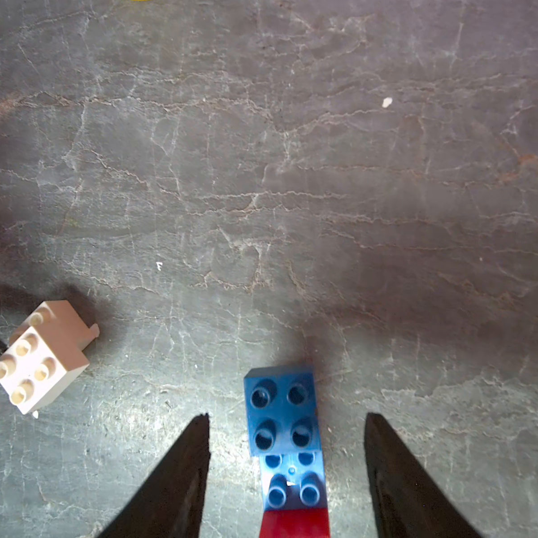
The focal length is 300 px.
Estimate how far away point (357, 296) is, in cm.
19.2
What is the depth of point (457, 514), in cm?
6.1
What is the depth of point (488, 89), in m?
0.197
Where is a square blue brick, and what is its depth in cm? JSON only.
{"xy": [277, 387], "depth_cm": 13.4}
